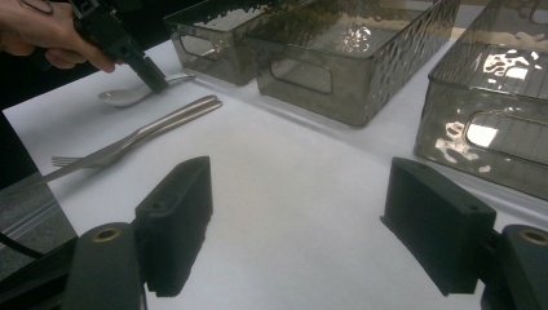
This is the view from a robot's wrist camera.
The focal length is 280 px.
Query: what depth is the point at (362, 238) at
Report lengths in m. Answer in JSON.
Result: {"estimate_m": 0.203}
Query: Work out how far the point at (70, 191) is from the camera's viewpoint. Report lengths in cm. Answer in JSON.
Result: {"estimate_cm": 28.1}
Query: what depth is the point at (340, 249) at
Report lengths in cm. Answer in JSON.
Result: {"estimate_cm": 19.8}
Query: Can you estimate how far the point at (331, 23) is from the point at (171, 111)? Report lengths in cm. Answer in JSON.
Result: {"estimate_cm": 28.2}
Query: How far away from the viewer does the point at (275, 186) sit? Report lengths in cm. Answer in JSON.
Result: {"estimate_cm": 24.9}
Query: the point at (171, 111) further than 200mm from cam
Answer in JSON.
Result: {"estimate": true}
